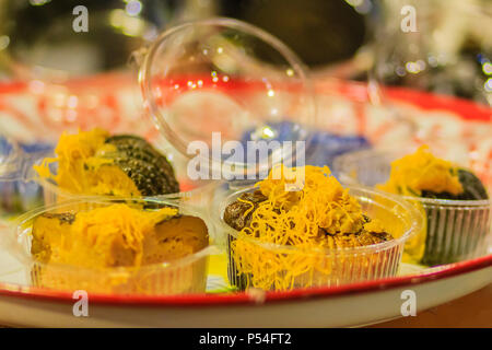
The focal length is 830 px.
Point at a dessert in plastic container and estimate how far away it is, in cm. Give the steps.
Position in the image: (115, 273)
Endpoints: (6, 243), (207, 263)
Apparent size = sqrt((207 - 6)^2 + (263 - 243)^2) = 202 px
Physical size: about 6.7 cm
Distance = focal length * physical size / apparent size = 830 * 6.7 / 202 = 27.5 cm
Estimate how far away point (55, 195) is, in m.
0.342
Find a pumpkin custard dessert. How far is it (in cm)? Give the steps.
Position in the image: (308, 234)
Endpoints: (232, 232), (407, 234)
Apparent size = sqrt((407 - 232)^2 + (234 - 232)^2) = 175 px
Physical size: about 6.2 cm
Distance = focal length * physical size / apparent size = 830 * 6.2 / 175 = 29.4 cm
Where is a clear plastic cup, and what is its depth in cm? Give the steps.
Position in the image: (320, 261)
Endpoints: (229, 268), (419, 229)
Apparent size = sqrt((419 - 229)^2 + (268 - 229)^2) = 194 px
Physical size: about 6.8 cm
Distance = focal length * physical size / apparent size = 830 * 6.8 / 194 = 29.1 cm
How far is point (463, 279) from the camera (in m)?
0.283
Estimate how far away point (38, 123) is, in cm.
46.2
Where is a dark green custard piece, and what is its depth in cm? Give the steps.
Position in the image: (144, 165)
Endpoints: (113, 136), (174, 193)
Apparent size = sqrt((174 - 113)^2 + (193 - 136)^2) = 83 px
Physical size: about 3.5 cm
Distance = focal length * physical size / apparent size = 830 * 3.5 / 83 = 35.0 cm
